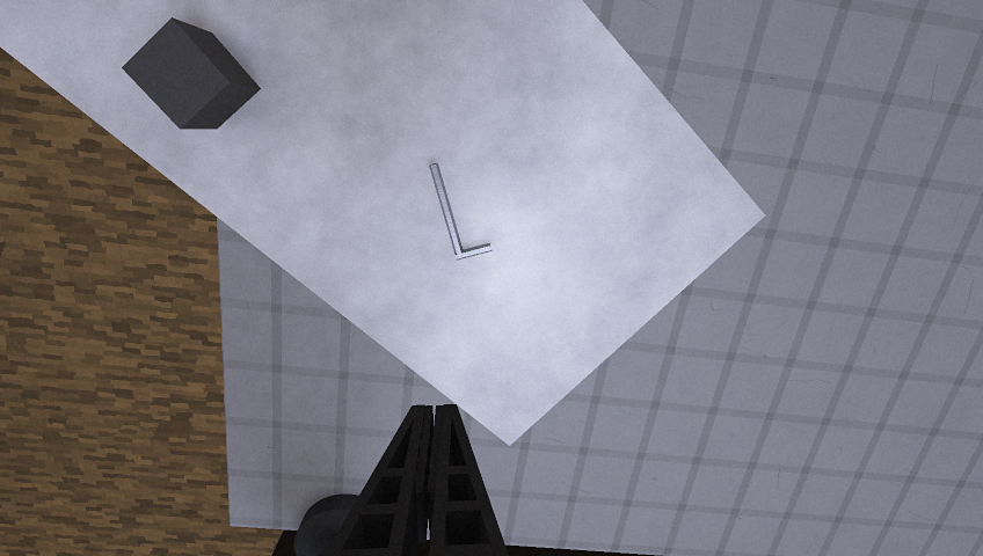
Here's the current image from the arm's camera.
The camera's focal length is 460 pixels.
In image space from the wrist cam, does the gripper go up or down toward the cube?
up
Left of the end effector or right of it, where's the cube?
left
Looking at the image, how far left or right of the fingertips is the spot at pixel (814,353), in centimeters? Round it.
right: 32
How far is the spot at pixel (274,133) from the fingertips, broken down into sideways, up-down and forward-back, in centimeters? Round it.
left: 13, up: 7, forward: 25
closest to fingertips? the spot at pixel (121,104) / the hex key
hex key
